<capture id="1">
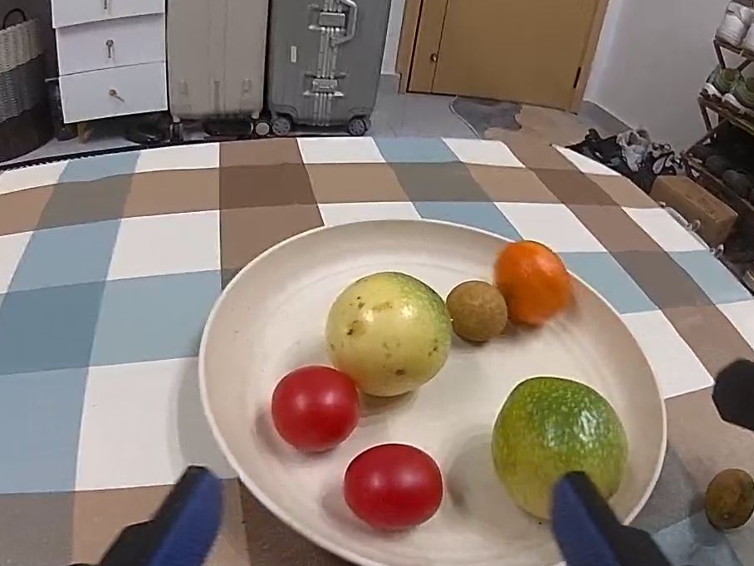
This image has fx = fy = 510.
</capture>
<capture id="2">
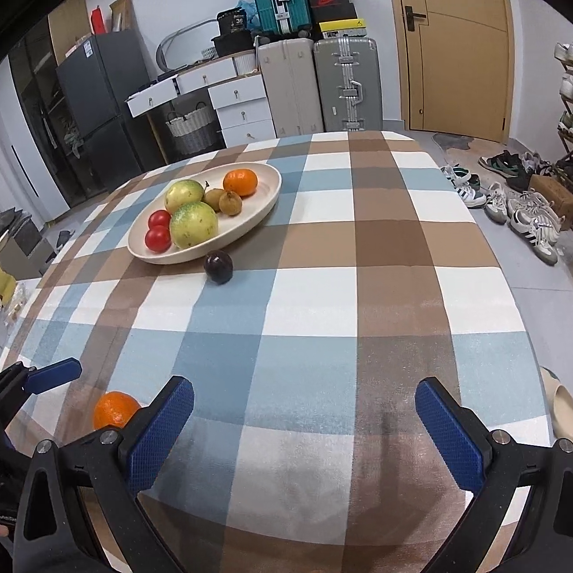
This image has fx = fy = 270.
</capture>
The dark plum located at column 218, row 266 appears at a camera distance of 0.214 m.
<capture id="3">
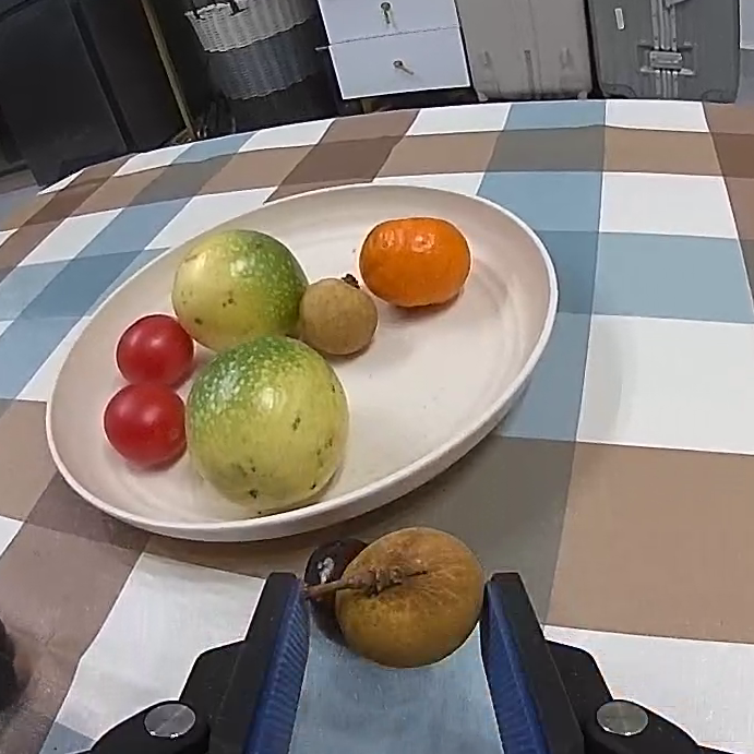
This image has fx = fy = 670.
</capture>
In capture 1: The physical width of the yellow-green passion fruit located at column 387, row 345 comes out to 0.047 m.
